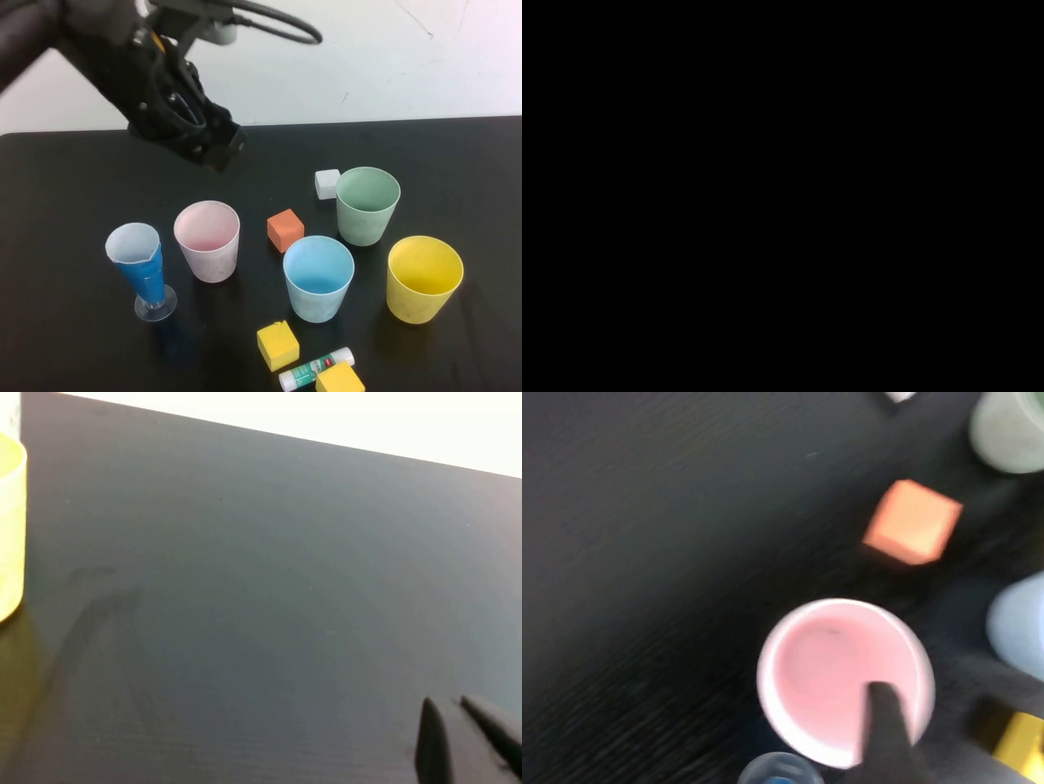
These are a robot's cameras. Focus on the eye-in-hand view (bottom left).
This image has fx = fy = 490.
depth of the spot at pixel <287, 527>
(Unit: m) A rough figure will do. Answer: 0.40
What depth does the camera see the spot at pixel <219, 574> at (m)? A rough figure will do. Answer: 0.33
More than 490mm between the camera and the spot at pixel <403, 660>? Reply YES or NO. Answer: NO.
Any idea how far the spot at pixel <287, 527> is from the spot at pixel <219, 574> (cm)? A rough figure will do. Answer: 9
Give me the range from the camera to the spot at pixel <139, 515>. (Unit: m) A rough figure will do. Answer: 0.37
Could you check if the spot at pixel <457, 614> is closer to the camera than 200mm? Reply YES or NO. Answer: NO.
